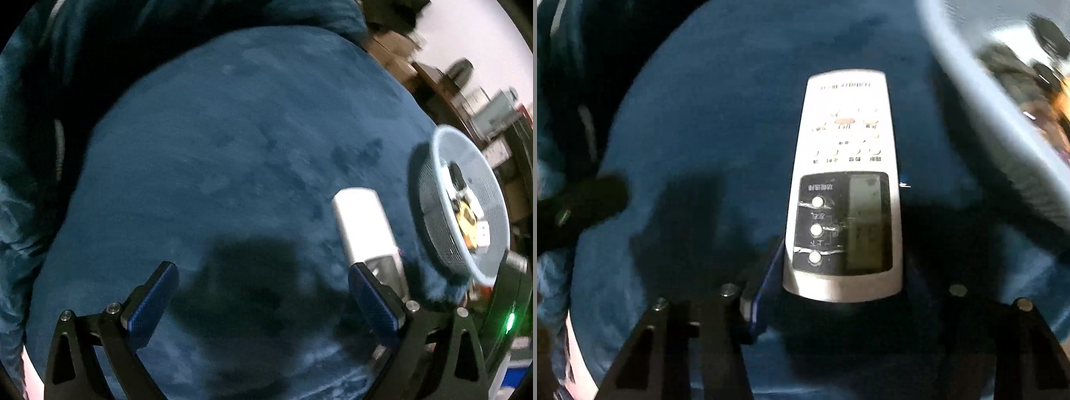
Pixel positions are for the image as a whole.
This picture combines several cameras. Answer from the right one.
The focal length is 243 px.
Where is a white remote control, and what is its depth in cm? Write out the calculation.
Position in the image: (843, 169)
Edge pixels: (790, 186), (900, 186)
Span in the image = 900 - 790 = 110 px
Actual span ~ 5.2 cm
Distance from the camera = focal length * actual span / span in the image = 243 * 5.2 / 110 = 11.5 cm
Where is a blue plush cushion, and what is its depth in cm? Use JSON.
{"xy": [704, 111], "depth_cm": 20.0}
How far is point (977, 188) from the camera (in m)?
0.125
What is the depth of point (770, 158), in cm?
16.5
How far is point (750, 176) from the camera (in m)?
0.164
